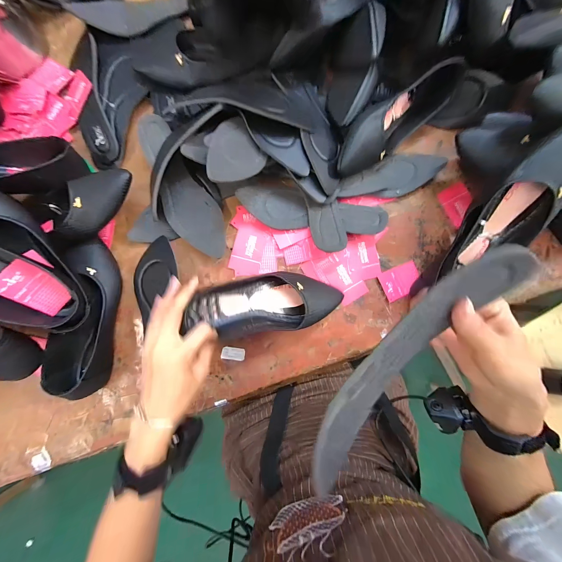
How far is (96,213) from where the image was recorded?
0.372 meters

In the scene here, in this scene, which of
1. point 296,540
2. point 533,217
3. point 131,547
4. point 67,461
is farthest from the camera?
point 67,461

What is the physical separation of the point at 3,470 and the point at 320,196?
0.680m

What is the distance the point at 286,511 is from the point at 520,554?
0.216 metres

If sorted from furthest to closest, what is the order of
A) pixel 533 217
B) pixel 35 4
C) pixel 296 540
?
1. pixel 35 4
2. pixel 533 217
3. pixel 296 540

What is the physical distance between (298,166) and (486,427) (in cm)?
39.8

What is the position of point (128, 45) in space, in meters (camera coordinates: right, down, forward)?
(-0.273, -0.421, 0.428)

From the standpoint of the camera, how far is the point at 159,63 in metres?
0.400

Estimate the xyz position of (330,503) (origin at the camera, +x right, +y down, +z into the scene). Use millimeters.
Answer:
(55, 247, 267)

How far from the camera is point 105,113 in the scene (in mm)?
404

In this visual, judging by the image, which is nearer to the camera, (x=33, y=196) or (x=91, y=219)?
(x=91, y=219)

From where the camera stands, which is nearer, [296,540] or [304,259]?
[296,540]

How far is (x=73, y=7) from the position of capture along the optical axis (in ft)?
1.317

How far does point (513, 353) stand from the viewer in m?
0.192

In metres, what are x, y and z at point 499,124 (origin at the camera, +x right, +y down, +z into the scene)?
(0.321, -0.230, 0.352)

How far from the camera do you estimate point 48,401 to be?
1.278 feet

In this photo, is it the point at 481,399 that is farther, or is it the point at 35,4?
the point at 35,4

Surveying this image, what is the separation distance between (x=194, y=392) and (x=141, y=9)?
663 mm

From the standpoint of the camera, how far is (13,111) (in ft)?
1.349

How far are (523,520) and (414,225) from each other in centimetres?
39.8

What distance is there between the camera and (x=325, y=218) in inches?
16.11

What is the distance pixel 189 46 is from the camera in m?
0.421

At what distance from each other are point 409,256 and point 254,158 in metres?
0.313
